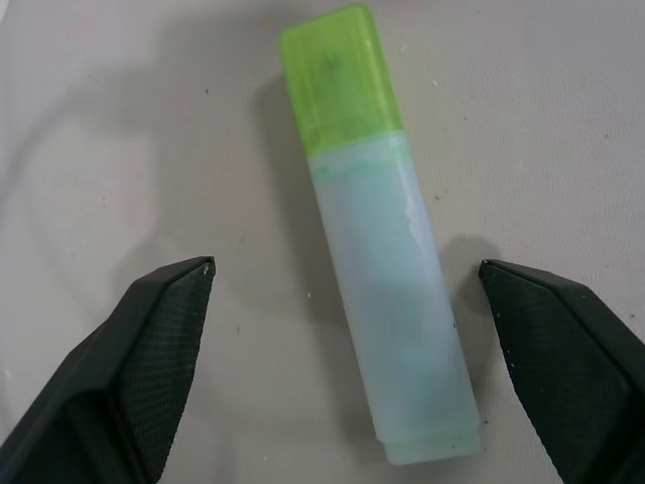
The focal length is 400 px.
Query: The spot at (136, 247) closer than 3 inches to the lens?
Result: no
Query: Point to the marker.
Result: (387, 303)
